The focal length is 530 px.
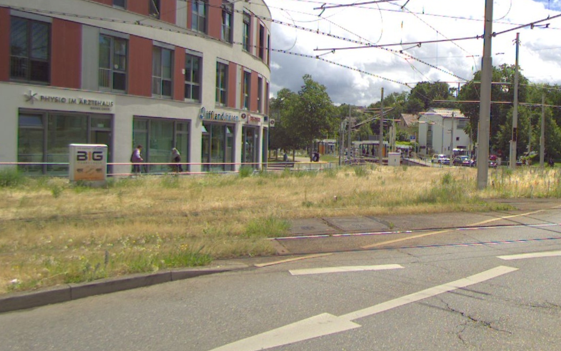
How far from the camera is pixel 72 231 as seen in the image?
377 inches

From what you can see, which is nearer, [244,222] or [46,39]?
[244,222]

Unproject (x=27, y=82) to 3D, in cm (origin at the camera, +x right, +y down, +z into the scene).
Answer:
(-1058, -387, 2462)

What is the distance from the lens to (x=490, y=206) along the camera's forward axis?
12.7 meters

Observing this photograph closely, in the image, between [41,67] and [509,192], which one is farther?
[41,67]

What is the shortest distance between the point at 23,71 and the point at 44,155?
3.52 meters

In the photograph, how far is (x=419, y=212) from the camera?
1156 cm

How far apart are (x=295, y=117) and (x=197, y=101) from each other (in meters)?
15.0

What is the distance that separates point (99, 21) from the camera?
26.6m

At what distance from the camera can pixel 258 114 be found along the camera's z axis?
4269cm

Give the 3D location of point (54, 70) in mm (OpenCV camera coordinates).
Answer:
(-9774, -4499, 25233)

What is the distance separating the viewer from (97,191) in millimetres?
17131

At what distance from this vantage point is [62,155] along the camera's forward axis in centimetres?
1896

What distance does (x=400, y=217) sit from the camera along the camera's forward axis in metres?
10.7

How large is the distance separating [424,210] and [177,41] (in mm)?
22065

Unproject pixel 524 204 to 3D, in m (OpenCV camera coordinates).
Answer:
(6.37, 0.75, 13.01)

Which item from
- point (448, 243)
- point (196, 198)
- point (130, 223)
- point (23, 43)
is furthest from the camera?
point (23, 43)

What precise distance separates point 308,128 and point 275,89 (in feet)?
61.6

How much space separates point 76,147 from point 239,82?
19.6 meters

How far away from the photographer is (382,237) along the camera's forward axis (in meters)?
8.81

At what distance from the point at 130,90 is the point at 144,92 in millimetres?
989

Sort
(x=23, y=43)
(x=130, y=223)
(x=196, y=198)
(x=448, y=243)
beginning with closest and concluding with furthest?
(x=448, y=243)
(x=130, y=223)
(x=196, y=198)
(x=23, y=43)

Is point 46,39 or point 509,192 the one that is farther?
point 46,39
